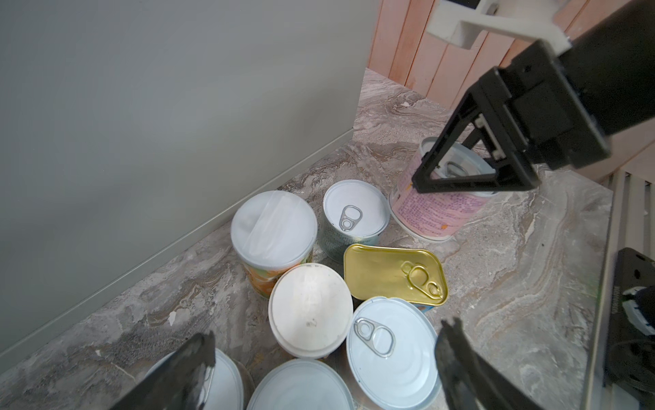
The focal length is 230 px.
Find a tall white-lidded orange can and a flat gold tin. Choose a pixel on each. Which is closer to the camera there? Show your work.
Tall white-lidded orange can: at (273, 227), depth: about 20.2 cm
Flat gold tin: at (386, 273), depth: about 22.8 cm
Compare the depths: 20.2 < 22.8
Closer: tall white-lidded orange can
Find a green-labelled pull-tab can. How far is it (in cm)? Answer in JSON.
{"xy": [354, 213], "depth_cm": 25.3}
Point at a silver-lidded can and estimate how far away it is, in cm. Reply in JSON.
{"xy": [226, 381], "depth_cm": 15.9}
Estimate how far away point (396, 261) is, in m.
0.236
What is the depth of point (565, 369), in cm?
23.4
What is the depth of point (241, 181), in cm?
28.1
